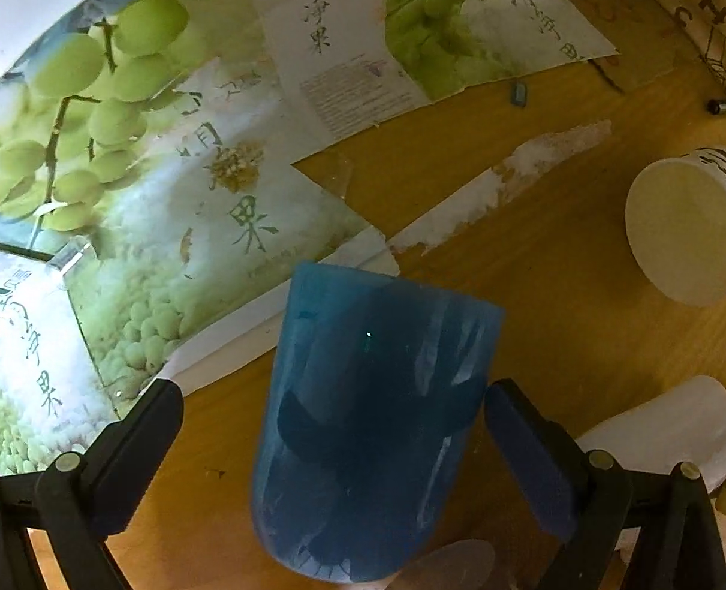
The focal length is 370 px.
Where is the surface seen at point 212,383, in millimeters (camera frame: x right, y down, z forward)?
(-65, 40, 149)

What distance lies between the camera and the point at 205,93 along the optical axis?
12.3 cm

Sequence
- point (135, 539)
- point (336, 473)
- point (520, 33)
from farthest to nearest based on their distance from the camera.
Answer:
point (520, 33)
point (135, 539)
point (336, 473)

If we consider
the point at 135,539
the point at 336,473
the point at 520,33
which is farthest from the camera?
the point at 520,33

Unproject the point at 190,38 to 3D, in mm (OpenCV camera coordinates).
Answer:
(-57, -87, 93)

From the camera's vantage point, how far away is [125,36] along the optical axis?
74mm

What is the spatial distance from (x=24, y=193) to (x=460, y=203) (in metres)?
0.19

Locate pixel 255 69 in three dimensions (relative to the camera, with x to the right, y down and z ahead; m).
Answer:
(-0.043, -0.094, 0.128)

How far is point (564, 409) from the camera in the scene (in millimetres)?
153

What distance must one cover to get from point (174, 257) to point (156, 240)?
0.01m

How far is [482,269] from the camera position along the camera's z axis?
156 millimetres

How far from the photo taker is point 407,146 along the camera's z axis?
0.521 ft

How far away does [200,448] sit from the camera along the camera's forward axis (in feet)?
0.48

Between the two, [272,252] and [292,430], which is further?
[272,252]

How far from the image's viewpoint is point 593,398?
0.15 m

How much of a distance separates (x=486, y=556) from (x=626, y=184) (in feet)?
0.68

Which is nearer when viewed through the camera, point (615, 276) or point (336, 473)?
point (336, 473)

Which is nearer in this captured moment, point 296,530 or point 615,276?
point 296,530

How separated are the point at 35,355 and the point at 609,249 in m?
0.32

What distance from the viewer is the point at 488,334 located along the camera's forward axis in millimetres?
104

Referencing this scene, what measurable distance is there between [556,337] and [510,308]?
2.9cm

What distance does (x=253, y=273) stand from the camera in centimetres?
15.3

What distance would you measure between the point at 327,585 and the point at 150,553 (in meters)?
0.10
